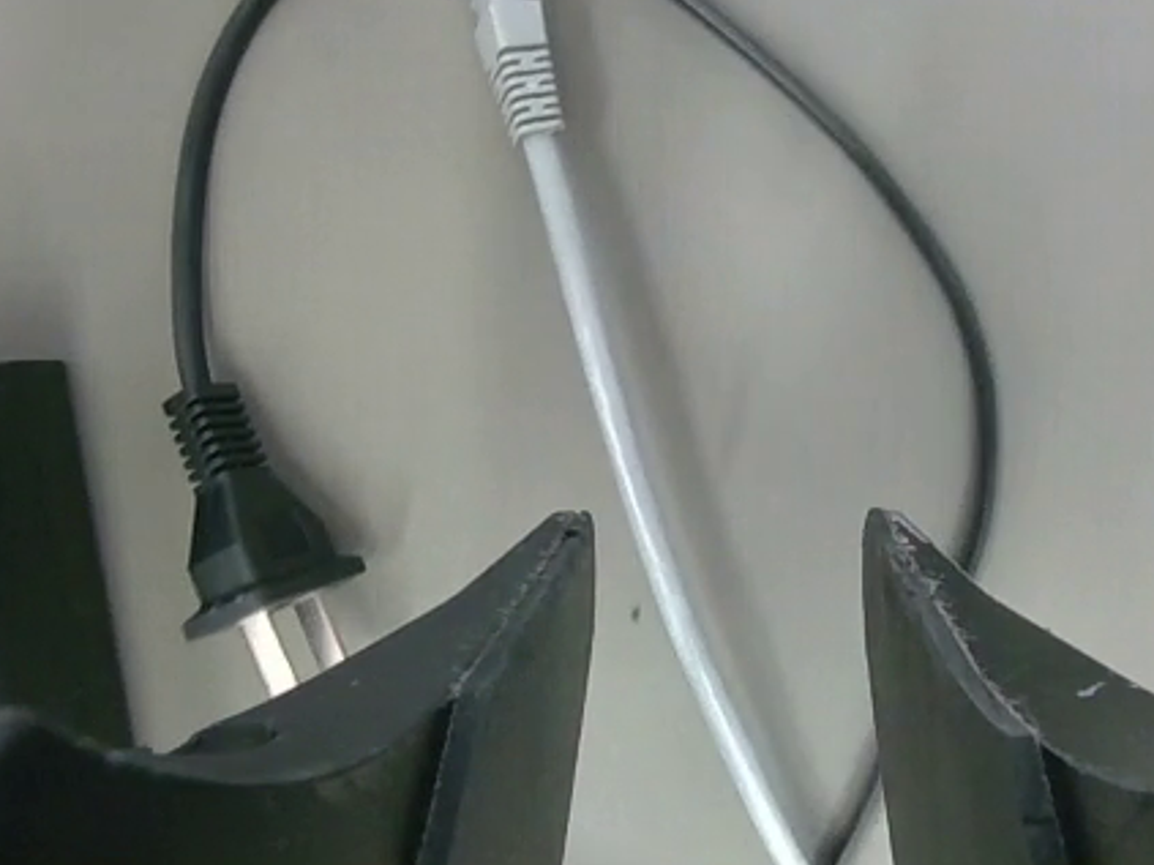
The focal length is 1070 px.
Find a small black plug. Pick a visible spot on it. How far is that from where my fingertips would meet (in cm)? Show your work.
Where the fingertips would meet: at (724, 537), depth ≈ 14.9 cm
Small black plug: at (263, 549), depth ≈ 18.6 cm
Ahead = object depth − fingertip depth = 18.6 − 14.9 = 3.7 cm
Right of the fingertips ≈ -8.1 cm
Down from the fingertips ≈ 0.7 cm
Distance = √(ahead² + right² + down²) = √(3.7² + (-8.1)² + 0.7²) = 8.9 cm
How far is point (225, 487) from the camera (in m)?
0.186
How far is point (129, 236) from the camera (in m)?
0.190
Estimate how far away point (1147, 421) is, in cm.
19.7
